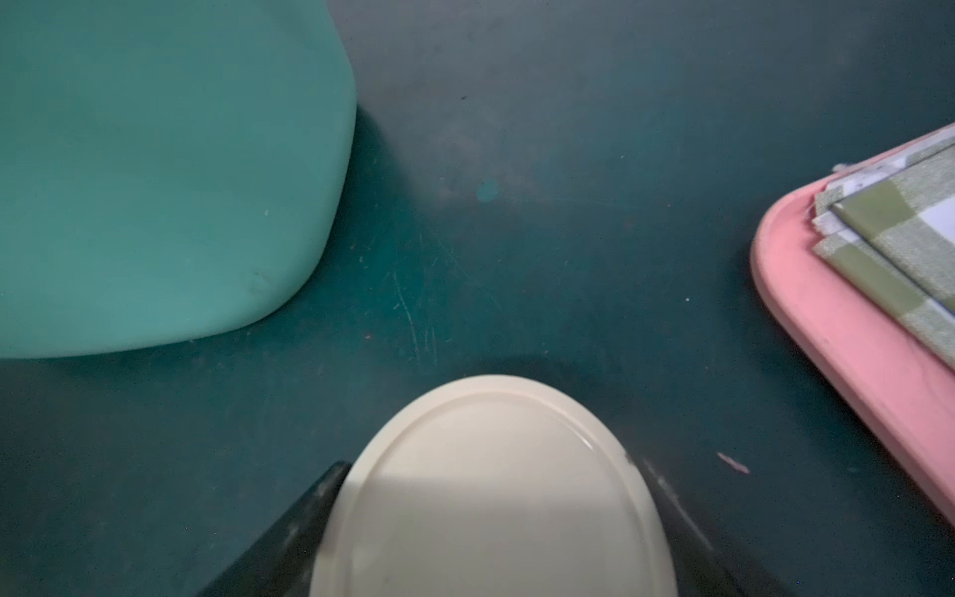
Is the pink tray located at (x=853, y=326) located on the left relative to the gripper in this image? No.
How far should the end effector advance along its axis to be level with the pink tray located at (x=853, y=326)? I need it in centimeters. About 2.8 cm.
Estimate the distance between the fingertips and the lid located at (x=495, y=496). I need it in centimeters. About 1.7 cm.
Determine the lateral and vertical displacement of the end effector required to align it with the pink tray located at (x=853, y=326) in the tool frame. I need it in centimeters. Right by 11.5 cm and up by 3.1 cm.
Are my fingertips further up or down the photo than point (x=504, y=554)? Up.
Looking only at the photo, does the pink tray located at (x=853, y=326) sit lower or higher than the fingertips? Higher.
